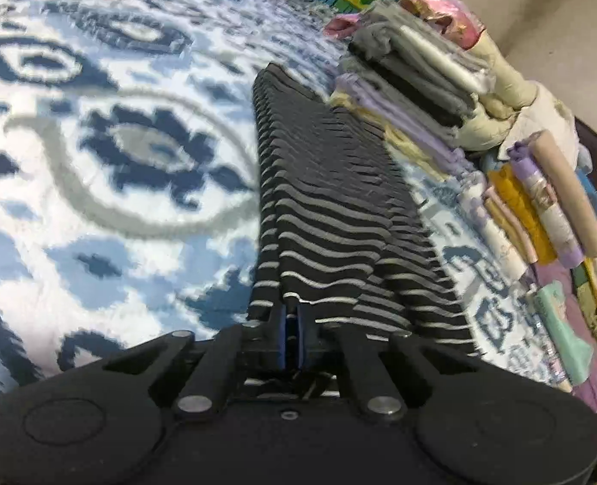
**Question:** please estimate depth for the black striped garment located at column 323, row 201
**Answer:** 8.6 inches

**Question:** i need the depth for the bed cover located at column 95, row 153
**Answer:** 6.0 inches

**Question:** So how far away from us is the spot at pixel column 536, row 310 in this picture?
**Answer:** 17.7 inches

**Question:** Please tell me the depth of the spot at pixel column 511, row 25 as seen from the camera.
**Answer:** 51.2 inches

**Question:** How far away does the spot at pixel column 532, row 172 sit from the point where this was shot?
**Answer:** 16.2 inches

**Question:** which is nearer, the spot at pixel column 130, row 20 or the spot at pixel column 91, row 253
**Answer:** The spot at pixel column 91, row 253

